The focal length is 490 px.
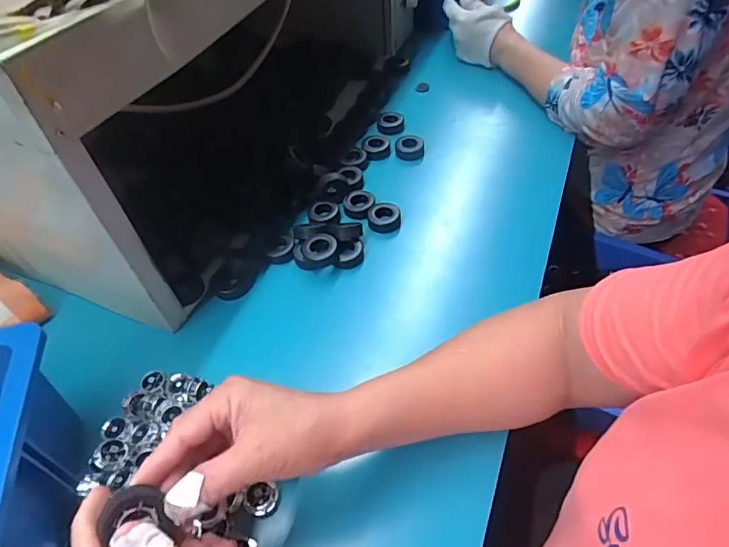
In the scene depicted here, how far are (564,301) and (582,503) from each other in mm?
146

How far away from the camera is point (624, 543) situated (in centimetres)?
24.9

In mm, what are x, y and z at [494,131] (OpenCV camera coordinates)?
(183, -200, 695)

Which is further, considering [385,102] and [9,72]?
[385,102]

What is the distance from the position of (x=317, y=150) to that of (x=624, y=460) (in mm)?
491

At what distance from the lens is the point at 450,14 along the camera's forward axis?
86.3 cm

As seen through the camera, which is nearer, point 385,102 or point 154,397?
point 154,397

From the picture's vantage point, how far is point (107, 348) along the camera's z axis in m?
0.50

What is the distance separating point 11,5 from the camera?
323mm

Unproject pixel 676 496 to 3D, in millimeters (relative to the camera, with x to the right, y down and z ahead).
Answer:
(145, 104, 228)

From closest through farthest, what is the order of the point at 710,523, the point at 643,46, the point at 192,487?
the point at 710,523
the point at 192,487
the point at 643,46

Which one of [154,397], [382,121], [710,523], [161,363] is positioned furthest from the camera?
[382,121]

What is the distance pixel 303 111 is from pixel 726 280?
22.78 inches

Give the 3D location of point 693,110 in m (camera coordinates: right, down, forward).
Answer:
(0.447, -0.221, 0.666)

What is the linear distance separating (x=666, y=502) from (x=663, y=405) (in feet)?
0.16

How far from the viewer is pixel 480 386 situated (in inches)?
13.86

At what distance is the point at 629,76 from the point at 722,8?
0.338 feet

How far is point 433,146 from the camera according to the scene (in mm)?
661

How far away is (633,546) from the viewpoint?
24.3cm

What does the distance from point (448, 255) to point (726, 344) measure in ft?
1.00

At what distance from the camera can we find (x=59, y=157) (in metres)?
0.34

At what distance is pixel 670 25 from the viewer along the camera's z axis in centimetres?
52.5

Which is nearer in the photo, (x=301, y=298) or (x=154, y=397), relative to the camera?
(x=154, y=397)
